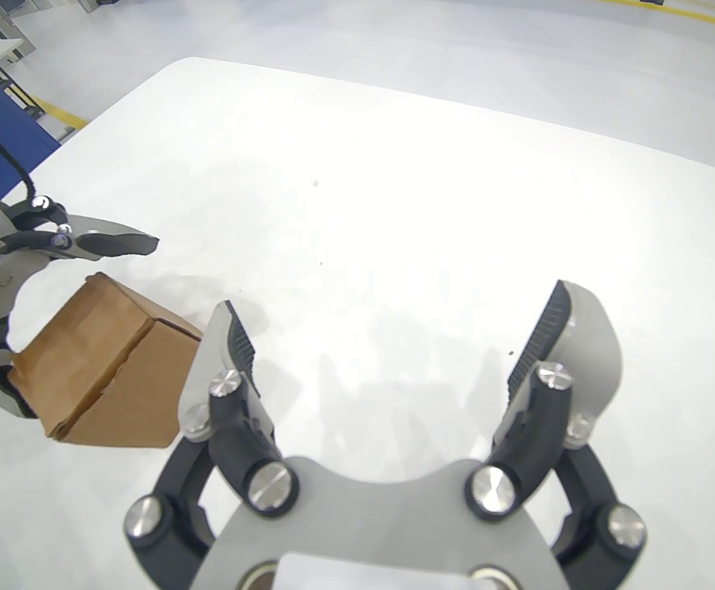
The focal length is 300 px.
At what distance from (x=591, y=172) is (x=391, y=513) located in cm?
33.0

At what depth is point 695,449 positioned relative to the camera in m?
0.155

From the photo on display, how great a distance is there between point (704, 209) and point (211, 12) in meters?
4.163

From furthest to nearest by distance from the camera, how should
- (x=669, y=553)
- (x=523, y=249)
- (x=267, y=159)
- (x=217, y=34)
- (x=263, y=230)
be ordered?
(x=217, y=34)
(x=267, y=159)
(x=263, y=230)
(x=523, y=249)
(x=669, y=553)

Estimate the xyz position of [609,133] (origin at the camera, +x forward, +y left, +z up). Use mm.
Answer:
(1119, -1052, 670)

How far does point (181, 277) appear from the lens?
0.299 m

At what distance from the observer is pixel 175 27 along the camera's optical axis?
2751 mm

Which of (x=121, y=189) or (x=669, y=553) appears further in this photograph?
(x=121, y=189)

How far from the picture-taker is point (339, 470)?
0.195m

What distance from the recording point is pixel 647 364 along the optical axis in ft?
0.593

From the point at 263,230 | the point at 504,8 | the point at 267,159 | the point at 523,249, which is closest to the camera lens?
the point at 523,249

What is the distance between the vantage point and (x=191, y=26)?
2668 millimetres

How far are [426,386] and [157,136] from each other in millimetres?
515

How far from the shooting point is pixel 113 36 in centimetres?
306.4

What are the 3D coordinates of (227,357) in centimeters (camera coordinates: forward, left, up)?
(9.0, 3.7, -1.8)

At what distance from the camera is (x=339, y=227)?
287 millimetres

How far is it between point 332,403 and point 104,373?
13.5cm

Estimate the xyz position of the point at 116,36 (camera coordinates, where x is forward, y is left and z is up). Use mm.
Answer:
(3045, 2708, 2870)

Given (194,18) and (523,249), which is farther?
(194,18)

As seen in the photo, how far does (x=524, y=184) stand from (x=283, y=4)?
3.509 m

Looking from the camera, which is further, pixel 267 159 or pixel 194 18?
pixel 194 18

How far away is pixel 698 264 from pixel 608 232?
2.63 inches

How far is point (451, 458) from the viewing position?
0.185 metres
